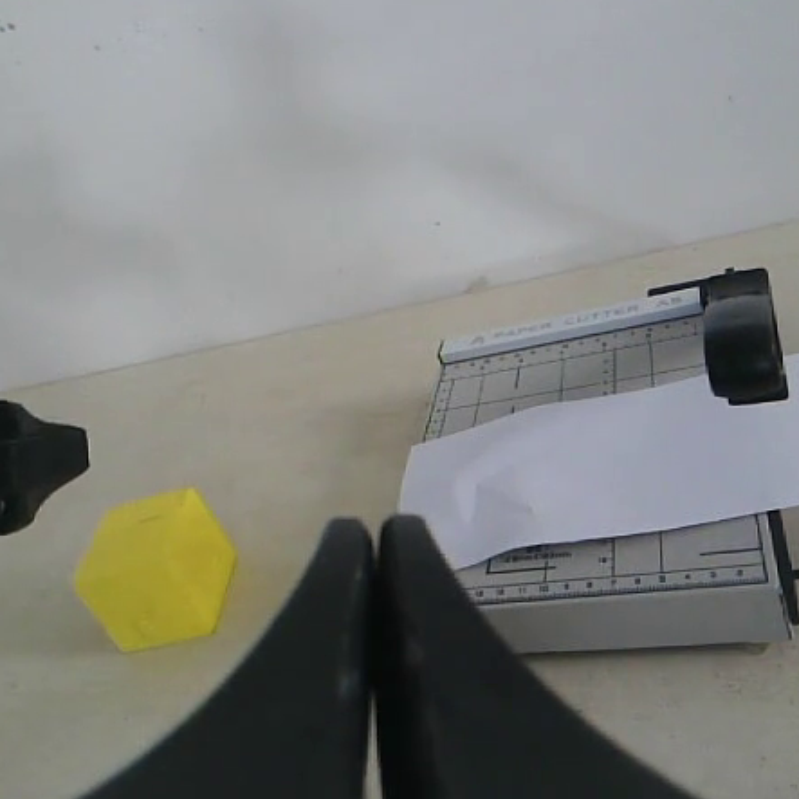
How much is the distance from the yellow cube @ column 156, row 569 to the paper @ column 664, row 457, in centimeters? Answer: 27.1 centimeters
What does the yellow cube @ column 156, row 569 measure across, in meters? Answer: 0.094 meters
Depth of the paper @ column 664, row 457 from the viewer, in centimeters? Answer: 42.5 centimeters
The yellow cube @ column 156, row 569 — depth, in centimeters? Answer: 48.2 centimeters
